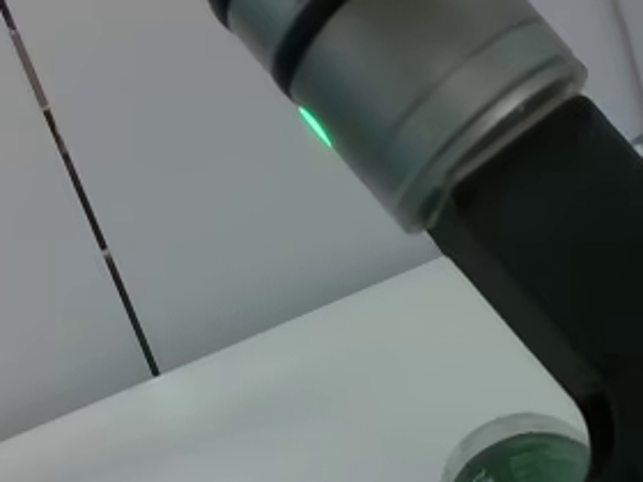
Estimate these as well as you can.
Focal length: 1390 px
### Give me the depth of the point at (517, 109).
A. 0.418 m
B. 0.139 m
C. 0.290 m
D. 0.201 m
C

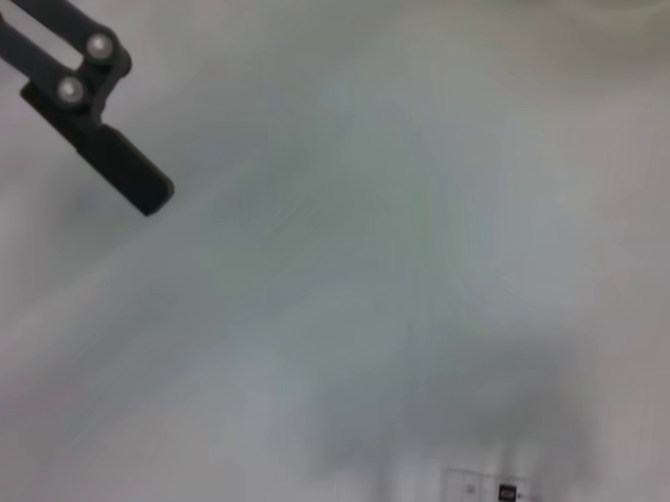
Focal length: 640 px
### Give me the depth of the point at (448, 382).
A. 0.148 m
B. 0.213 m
B

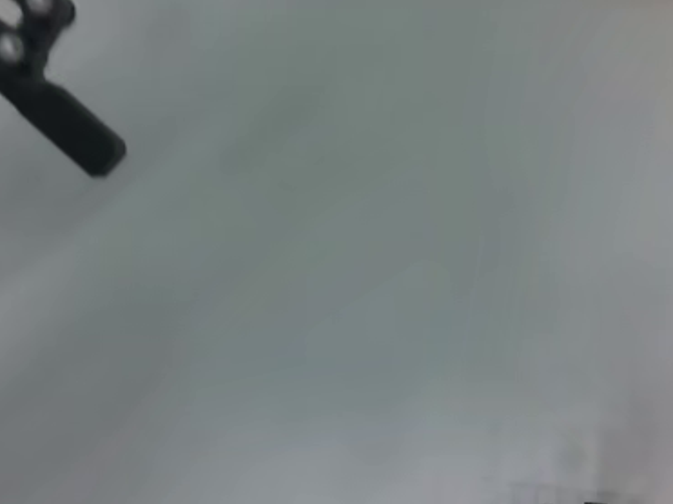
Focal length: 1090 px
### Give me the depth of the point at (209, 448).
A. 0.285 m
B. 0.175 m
A

